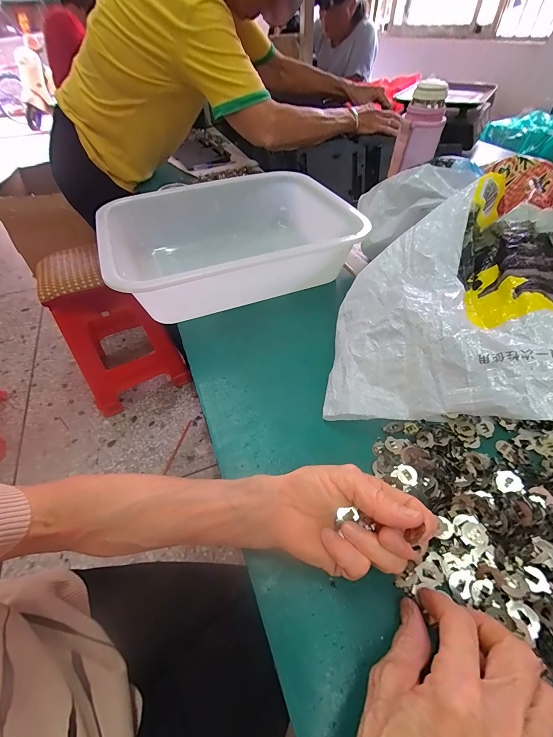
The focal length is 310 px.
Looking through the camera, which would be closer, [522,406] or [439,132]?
[522,406]

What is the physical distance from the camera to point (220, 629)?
358 mm

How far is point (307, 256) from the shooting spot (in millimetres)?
422

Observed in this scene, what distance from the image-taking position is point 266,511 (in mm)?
240

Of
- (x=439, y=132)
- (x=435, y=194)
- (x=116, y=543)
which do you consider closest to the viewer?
(x=116, y=543)

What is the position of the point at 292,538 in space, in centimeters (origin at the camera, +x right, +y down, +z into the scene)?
(1.2, 12.6, 23.3)

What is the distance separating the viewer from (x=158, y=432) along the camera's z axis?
124.5cm

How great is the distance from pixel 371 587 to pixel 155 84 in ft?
3.088

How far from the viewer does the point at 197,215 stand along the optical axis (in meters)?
0.579

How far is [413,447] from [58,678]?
1.223ft

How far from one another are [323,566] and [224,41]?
32.42 inches

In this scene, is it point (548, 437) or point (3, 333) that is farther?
point (3, 333)

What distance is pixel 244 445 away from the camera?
0.327 m

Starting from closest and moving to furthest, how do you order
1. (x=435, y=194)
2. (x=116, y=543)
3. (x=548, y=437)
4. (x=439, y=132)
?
1. (x=116, y=543)
2. (x=548, y=437)
3. (x=435, y=194)
4. (x=439, y=132)

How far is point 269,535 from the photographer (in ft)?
0.782

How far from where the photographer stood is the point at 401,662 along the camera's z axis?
0.623 feet

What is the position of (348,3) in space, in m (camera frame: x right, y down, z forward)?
(0.336, -1.711, 1.474)

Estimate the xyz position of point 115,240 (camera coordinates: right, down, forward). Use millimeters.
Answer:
(-281, -223, 549)

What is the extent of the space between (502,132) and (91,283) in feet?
7.845

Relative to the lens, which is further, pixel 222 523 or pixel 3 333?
pixel 3 333

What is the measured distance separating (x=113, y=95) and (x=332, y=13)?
148.4cm

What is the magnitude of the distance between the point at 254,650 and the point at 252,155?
3.590 ft

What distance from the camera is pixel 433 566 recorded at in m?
0.247
